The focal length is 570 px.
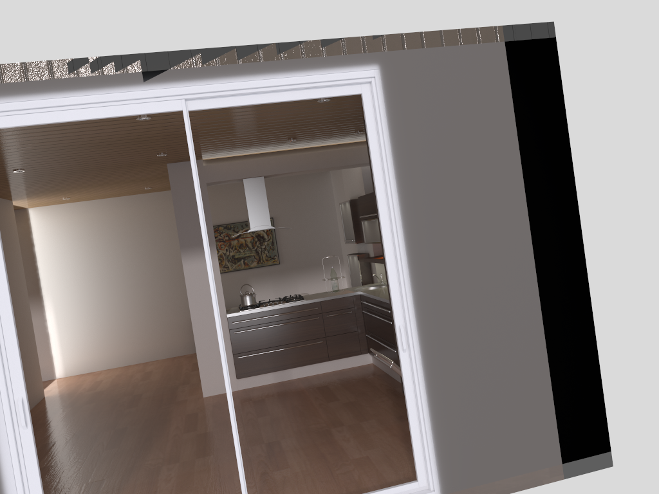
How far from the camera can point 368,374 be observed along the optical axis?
6506 millimetres

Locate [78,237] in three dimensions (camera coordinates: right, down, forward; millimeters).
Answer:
(-3958, -158, 9012)

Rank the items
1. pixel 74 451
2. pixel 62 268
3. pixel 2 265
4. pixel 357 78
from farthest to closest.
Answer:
pixel 62 268 > pixel 74 451 > pixel 357 78 > pixel 2 265

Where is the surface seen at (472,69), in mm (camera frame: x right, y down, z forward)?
(881, -1091, 3513)

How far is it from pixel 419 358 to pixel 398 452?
1.13 meters

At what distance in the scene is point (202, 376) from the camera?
6.54m

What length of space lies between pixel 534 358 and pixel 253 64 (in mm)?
2478

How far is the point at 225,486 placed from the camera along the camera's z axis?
4056 mm

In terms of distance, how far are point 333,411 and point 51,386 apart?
5147 mm

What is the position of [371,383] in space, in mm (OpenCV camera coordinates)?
(451, 1462, 6100)

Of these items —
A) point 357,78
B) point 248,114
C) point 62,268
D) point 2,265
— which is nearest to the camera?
point 2,265

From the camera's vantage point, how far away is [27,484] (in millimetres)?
3014

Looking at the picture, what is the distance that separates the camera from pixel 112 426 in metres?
5.95

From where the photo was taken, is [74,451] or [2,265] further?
[74,451]

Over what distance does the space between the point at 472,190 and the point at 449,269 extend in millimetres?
509

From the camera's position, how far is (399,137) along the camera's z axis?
3415 mm

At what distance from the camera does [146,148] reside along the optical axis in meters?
5.34

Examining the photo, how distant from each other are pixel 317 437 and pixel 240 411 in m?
1.30

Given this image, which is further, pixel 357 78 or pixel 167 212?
pixel 167 212

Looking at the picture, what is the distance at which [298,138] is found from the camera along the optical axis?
6071 millimetres

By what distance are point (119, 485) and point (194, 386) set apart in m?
2.75

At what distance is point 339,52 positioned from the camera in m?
3.34

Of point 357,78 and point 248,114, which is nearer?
point 357,78
